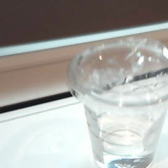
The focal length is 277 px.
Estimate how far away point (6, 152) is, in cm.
28.1
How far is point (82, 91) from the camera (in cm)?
19.9
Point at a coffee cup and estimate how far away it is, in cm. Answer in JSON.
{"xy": [126, 106], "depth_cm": 19.4}
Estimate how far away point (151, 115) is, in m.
0.214
